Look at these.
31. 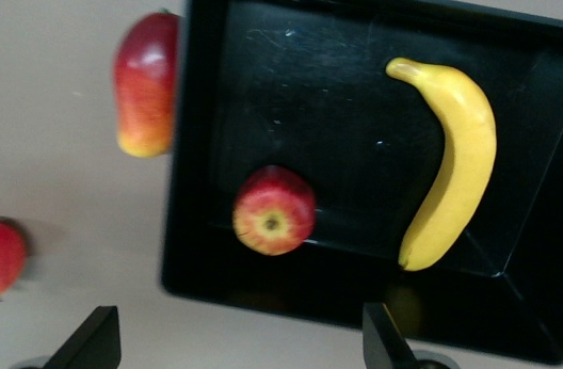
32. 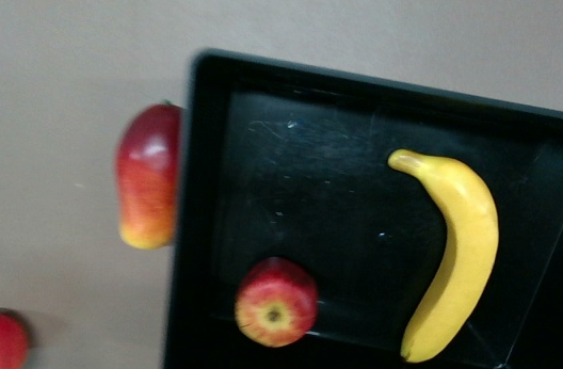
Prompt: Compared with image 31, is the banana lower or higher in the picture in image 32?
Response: Lower.

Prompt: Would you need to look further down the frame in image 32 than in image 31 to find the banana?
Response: Yes.

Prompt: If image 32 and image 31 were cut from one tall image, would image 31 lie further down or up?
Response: Down.

